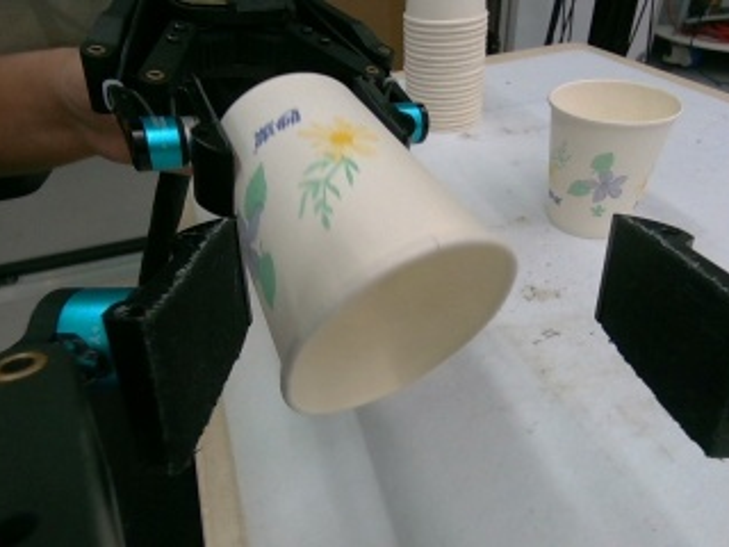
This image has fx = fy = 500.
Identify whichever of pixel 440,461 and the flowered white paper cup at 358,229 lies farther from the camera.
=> Pixel 440,461.
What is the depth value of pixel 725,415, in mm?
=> About 72 mm.
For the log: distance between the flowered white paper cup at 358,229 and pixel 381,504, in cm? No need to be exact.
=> About 13 cm.
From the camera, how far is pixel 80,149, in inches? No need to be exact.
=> About 11 in.
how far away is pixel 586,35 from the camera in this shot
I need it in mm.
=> About 1448 mm.
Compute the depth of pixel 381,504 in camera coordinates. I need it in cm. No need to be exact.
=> About 19 cm.
